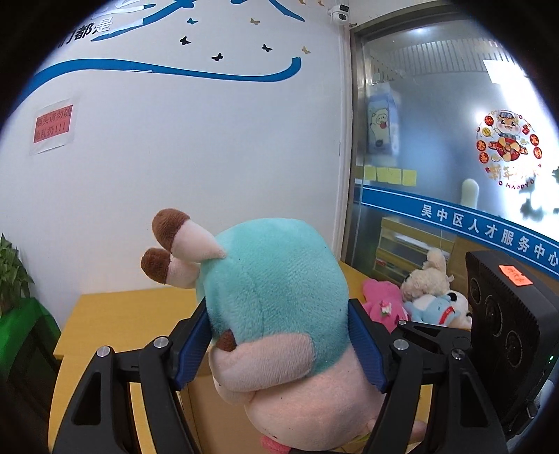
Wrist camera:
What distance separates the pink plush at x=380, y=300 from the yellow table at x=122, y=314? Answer in a sentence.

The distance is about 89.5 cm.

In this picture, how far from the camera is the big plush pig at x=273, y=297? Answer in a sentence.

Its depth is about 9.4 cm.

Estimate the distance from the camera to the yellow table at x=122, y=314. Answer in a sentence.

It's roughly 58.7 cm from the lens.

camera to the pink plush at x=380, y=300 longer than camera to the point at x=361, y=144?

No.

